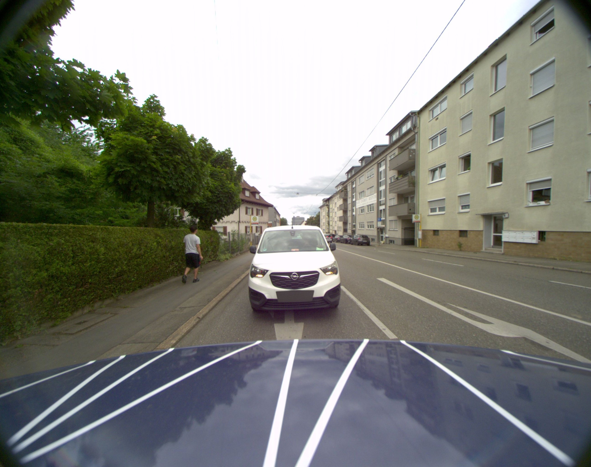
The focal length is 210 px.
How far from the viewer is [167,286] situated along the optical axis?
6.35 m

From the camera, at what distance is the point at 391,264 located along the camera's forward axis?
1045cm

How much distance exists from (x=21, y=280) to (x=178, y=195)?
357 cm

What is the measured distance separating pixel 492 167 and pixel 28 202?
23179mm

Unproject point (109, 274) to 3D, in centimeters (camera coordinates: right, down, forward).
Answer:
(-377, 79, 419)

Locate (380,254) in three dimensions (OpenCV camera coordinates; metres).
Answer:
(6.27, 1.41, 15.50)

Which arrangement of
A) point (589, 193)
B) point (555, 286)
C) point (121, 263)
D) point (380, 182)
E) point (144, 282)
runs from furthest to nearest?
1. point (380, 182)
2. point (589, 193)
3. point (555, 286)
4. point (144, 282)
5. point (121, 263)

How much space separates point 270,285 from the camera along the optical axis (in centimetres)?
344

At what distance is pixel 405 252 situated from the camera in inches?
697

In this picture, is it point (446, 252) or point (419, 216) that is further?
point (419, 216)

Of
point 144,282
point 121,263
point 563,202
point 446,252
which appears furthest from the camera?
point 446,252

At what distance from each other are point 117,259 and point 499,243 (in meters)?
20.5

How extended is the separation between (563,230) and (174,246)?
16.8 m

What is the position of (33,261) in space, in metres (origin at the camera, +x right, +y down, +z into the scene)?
(-3.79, 0.37, 2.99)

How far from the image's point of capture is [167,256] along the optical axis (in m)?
6.08

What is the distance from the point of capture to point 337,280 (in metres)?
3.87

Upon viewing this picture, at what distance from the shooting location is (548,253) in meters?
10.4

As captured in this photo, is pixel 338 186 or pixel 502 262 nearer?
pixel 502 262

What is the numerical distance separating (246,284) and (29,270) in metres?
2.99

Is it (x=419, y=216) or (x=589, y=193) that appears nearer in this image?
(x=589, y=193)

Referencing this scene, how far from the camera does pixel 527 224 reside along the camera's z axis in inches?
448

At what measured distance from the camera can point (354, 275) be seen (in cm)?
800

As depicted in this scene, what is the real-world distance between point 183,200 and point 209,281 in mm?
2857
